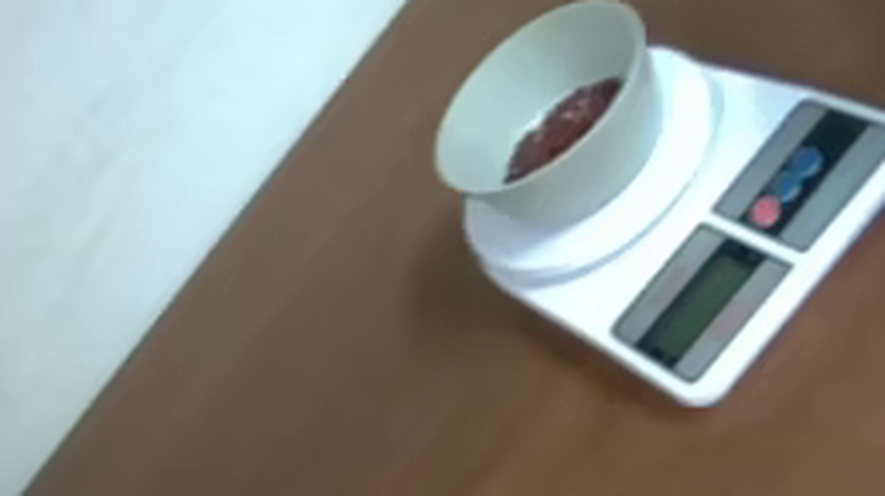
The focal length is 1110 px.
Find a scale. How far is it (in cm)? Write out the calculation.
Pixel: (674, 278)
Edge pixels: (569, 331), (779, 82)
Size in pixels = √((779 - 569)² + (331 - 82)²) = 326 px
Physical size ≈ 15.5 cm
Depth = focal length · physical size / size in pixels = 1110 · 15.5 / 326 = 52.8 cm
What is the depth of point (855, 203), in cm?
47.1
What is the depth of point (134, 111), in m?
0.849
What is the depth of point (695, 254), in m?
0.510
